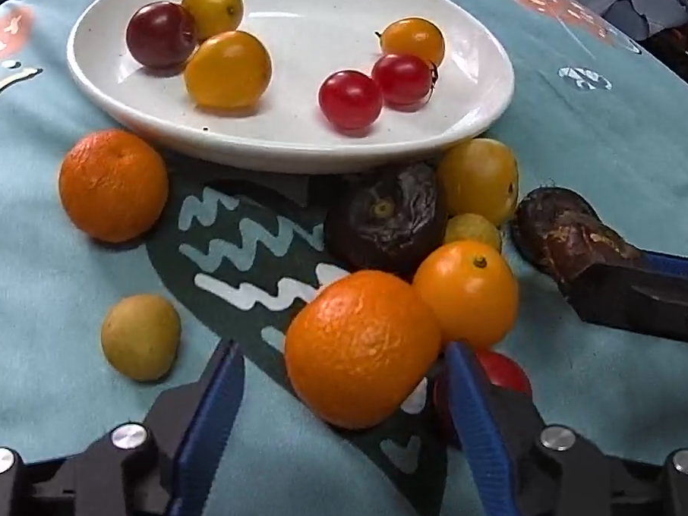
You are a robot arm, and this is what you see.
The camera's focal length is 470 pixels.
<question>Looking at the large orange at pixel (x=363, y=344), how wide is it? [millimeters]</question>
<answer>Around 42 mm</answer>
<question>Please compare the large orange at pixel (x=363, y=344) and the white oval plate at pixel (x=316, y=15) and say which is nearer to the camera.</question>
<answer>The large orange</answer>
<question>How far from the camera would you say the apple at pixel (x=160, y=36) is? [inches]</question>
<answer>Around 8.5 in</answer>
